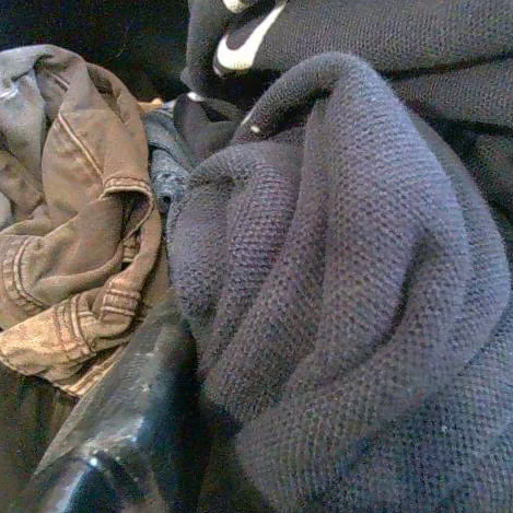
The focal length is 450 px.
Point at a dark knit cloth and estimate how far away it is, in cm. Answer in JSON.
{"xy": [361, 325], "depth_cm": 5.6}
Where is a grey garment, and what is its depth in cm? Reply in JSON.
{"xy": [172, 159], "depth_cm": 24.8}
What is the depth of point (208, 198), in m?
0.072
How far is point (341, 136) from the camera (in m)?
0.060
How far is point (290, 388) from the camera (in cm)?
5.9
